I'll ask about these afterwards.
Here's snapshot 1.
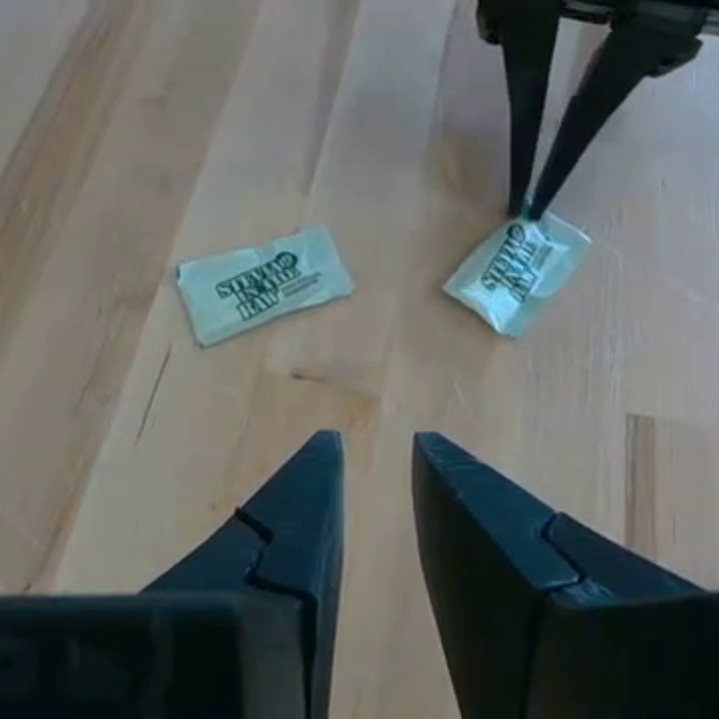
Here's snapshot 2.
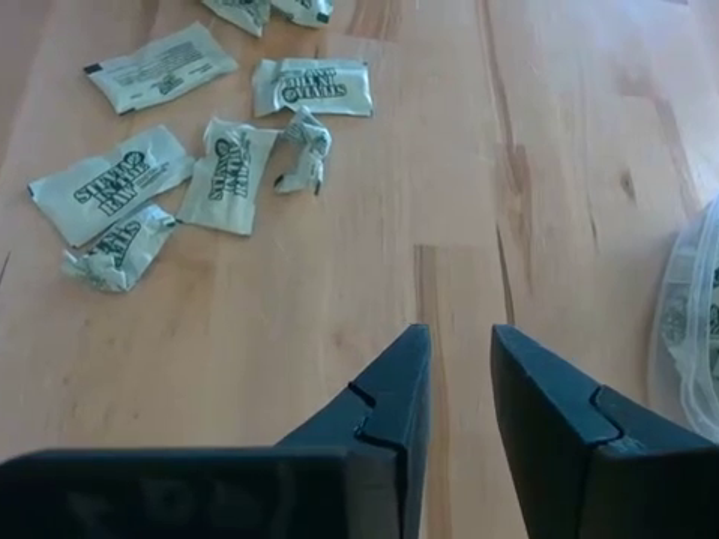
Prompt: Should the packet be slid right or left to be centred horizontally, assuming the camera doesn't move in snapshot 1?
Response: Right.

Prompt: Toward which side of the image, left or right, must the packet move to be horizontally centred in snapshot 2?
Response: Right.

